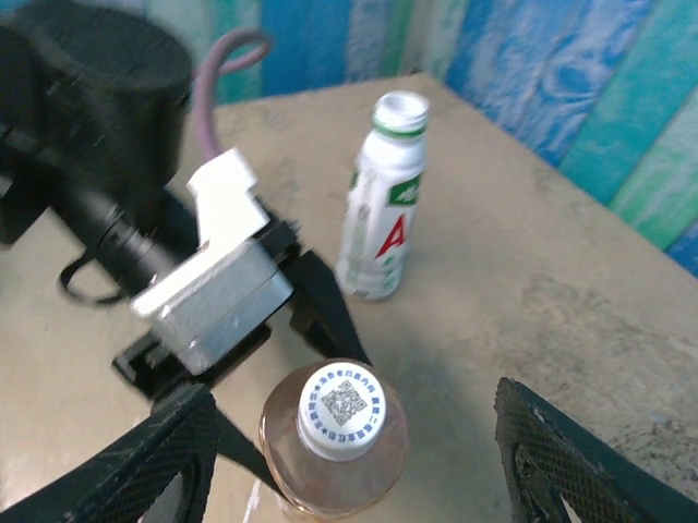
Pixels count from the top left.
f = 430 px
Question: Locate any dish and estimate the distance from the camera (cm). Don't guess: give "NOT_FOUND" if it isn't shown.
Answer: NOT_FOUND

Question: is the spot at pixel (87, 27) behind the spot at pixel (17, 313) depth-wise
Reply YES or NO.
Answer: NO

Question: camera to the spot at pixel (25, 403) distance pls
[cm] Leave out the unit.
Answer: 33.3

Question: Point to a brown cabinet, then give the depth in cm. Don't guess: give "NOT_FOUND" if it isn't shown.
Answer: NOT_FOUND

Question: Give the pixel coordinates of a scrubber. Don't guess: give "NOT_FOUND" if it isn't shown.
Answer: NOT_FOUND

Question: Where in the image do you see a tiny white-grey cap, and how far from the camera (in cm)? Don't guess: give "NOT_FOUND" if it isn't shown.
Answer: (340, 406), 14.0 cm

